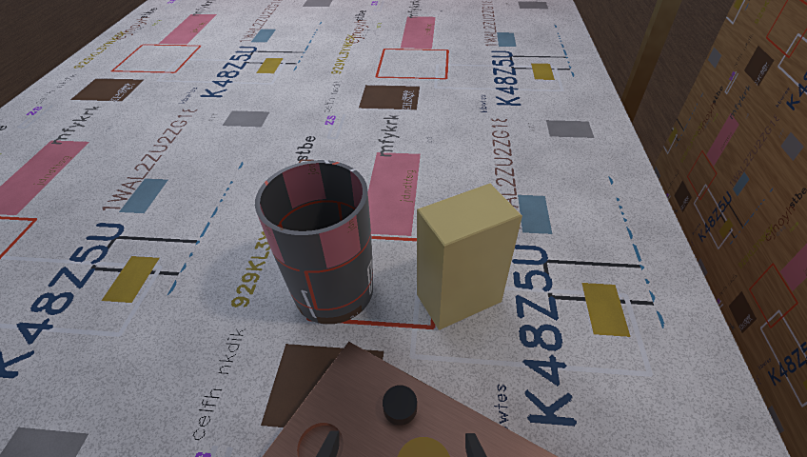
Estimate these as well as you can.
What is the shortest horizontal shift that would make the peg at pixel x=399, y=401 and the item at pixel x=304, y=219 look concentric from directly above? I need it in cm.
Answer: 11.4 cm
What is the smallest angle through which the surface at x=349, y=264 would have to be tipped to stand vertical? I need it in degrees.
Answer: 2 degrees
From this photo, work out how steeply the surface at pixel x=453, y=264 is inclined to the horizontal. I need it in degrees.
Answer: 90 degrees
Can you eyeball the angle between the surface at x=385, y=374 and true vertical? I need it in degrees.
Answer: 90 degrees
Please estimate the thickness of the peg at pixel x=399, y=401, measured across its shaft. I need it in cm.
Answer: 1.9 cm
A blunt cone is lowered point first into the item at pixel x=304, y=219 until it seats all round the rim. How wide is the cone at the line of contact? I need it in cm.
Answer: 6.2 cm
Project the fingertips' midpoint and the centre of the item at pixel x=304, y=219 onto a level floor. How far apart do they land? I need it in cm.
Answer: 16.3 cm
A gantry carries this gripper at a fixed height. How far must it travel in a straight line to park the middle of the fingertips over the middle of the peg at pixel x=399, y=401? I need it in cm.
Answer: 5.1 cm
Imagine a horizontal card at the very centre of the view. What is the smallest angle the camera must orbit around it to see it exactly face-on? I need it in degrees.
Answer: 44 degrees
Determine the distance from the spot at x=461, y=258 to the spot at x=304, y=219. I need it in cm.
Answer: 12.3 cm
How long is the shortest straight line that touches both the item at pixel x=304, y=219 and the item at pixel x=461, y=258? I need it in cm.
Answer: 3.0 cm
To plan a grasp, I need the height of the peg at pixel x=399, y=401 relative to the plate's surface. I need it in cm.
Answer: 0.8 cm
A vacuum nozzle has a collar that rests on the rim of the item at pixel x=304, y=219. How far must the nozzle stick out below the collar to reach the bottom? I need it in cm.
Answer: 9.3 cm
